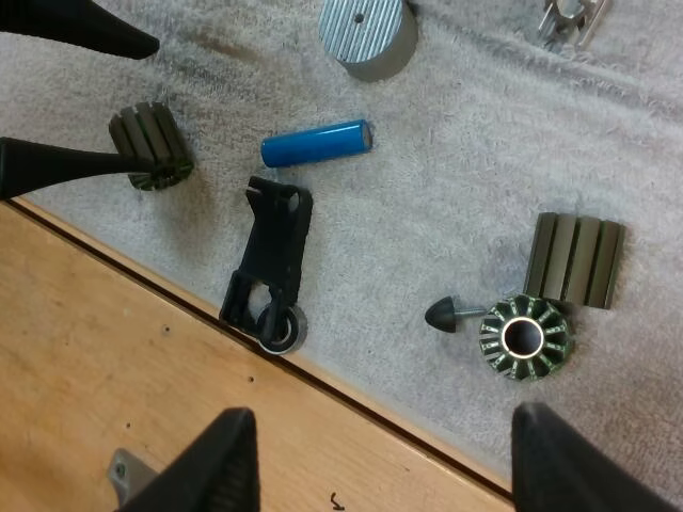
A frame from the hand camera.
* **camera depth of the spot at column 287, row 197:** 15 inches
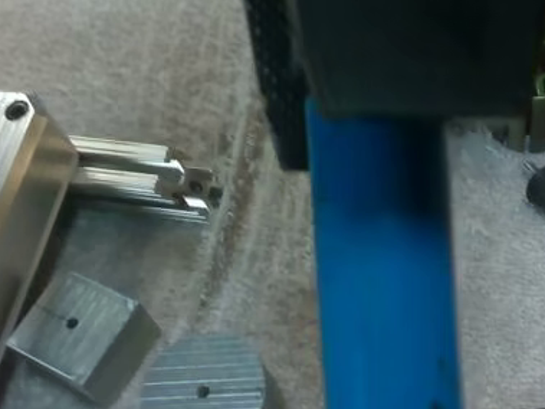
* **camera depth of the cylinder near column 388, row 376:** 3 inches
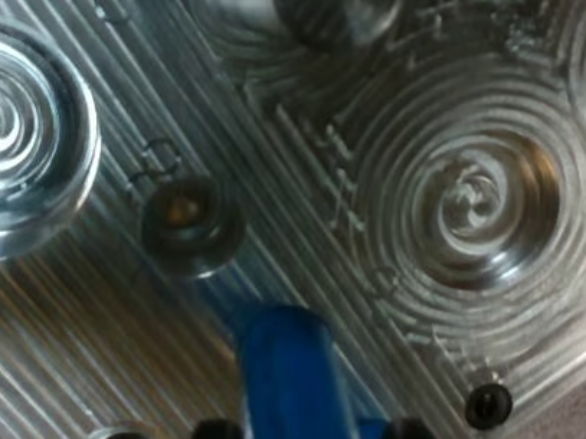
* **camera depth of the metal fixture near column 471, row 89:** 6 inches
